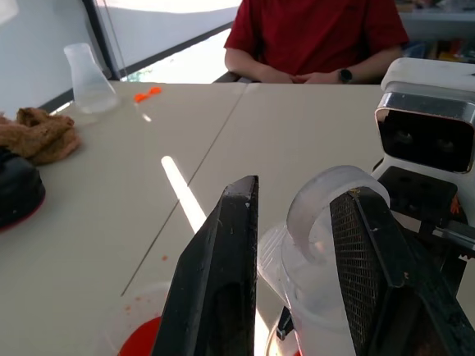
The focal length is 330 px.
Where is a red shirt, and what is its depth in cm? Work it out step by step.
Position in the image: (316, 11)
Endpoints: (231, 28), (396, 11)
Span in the image = sqrt((396 - 231)^2 + (28 - 11)^2) = 166 px
Real span ≈ 52.8 cm
Depth = focal length * real span / span in the image = 330 * 52.8 / 166 = 105.0 cm
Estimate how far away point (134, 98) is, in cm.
72.4
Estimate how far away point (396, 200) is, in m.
0.155
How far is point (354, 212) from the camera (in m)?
0.078
